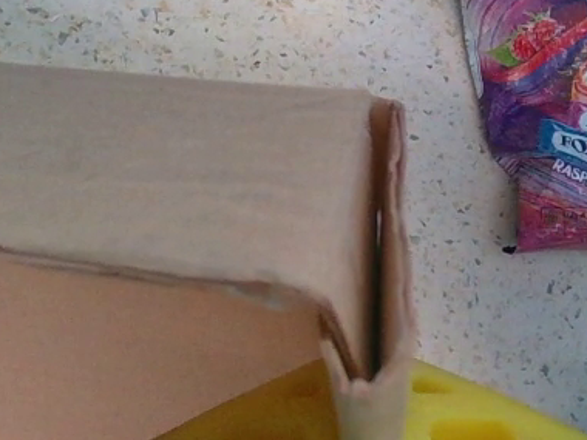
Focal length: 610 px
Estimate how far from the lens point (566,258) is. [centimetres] In camera coordinates, point (566,258) has a depth of 23.8 centimetres.
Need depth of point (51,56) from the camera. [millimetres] The camera sees point (51,56) at a depth of 193 millimetres.
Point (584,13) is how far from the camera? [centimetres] Point (584,13) is at a depth of 21.8 centimetres.
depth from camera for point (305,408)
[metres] The depth of point (305,408) is 0.077 metres.
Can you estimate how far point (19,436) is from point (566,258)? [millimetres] Taking depth into account, point (566,258) and point (19,436) are 197 millimetres apart.
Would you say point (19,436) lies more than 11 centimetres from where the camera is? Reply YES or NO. YES
